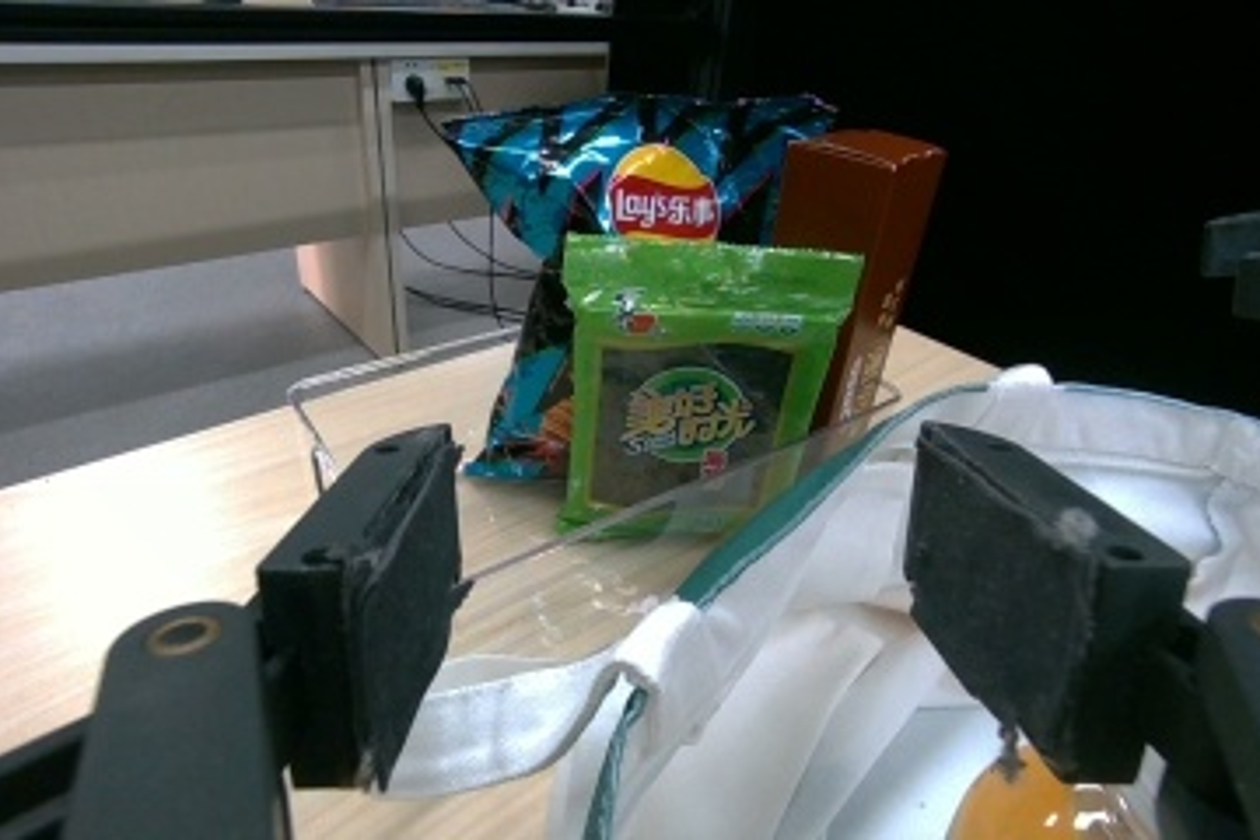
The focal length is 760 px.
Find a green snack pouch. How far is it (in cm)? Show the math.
Position in the image: (698, 390)
Endpoints: (574, 381), (819, 384)
Size in the image = sqrt((819 - 574)^2 + (384 - 381)^2) = 245 px
Physical size: about 10.3 cm
Distance from the camera = focal length * physical size / size in the image = 760 * 10.3 / 245 = 32.0 cm
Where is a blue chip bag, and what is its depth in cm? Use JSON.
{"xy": [621, 194], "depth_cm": 32.6}
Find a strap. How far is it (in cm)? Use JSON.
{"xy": [530, 712], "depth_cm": 17.9}
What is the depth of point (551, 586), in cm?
35.6
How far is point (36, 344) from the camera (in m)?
1.69
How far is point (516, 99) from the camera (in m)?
1.64
